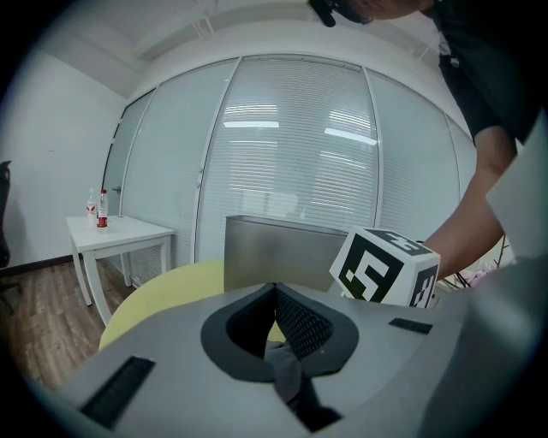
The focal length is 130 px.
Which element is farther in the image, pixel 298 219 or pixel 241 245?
pixel 298 219

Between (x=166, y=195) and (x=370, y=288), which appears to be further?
(x=166, y=195)

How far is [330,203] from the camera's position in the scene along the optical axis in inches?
27.21

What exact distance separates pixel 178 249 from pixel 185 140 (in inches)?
31.49

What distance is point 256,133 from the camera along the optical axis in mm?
716

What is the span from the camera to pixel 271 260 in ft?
0.855

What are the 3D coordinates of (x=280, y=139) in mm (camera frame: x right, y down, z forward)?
(35, -487, 703)

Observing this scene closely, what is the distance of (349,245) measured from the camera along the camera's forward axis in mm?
116

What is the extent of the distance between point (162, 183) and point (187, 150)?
0.323m

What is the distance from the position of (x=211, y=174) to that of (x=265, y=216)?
1.448 ft

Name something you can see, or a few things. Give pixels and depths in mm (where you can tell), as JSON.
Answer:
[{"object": "white side table", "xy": [120, 228]}, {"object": "grey cloth", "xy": [285, 364]}, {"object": "basket wall", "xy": [275, 251], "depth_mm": 258}]

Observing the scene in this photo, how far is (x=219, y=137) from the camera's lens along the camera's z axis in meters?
0.740

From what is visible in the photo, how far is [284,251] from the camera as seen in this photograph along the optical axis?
25.7 centimetres

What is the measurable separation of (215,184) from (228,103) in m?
0.624

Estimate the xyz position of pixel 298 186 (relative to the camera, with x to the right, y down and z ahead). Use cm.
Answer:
(13.4, -19.6, 70.6)

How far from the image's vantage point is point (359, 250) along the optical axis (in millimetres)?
105

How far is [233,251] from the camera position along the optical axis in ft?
0.868

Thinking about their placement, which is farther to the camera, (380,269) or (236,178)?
(236,178)
